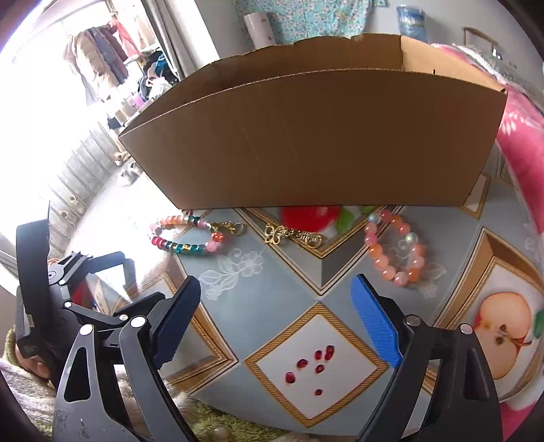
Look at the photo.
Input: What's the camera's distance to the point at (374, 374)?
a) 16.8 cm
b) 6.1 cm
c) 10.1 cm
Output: c
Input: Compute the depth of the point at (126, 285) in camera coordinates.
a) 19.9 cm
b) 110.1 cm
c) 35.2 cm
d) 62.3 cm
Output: a
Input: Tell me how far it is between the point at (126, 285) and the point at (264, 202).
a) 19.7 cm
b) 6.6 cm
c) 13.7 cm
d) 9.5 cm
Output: a
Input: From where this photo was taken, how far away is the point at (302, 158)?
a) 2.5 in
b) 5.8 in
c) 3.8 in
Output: b
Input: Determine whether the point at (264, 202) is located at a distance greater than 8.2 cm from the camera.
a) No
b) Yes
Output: b
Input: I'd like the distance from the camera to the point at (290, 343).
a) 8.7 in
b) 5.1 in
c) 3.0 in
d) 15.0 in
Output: b
